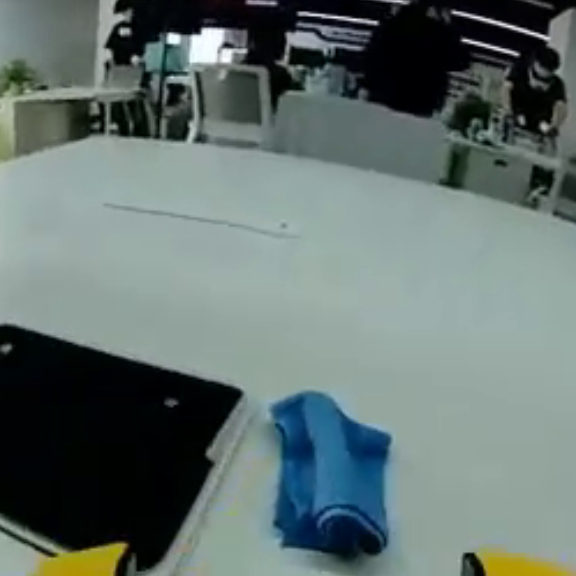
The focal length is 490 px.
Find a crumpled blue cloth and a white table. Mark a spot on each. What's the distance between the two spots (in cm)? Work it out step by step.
Crumpled blue cloth: at (329, 473), depth ≈ 23.4 cm
White table: at (433, 355), depth ≈ 40.9 cm
Gap across the image ≈ 12.2 cm
Depth gap = 40.9 − 23.4 = 17.5 cm
Distance = √(gap across the image² + depth gap²) = √(12.2² + 17.5²) = 21.3 cm
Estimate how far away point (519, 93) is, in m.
3.160
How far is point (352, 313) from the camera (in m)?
0.463
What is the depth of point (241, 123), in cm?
221.1
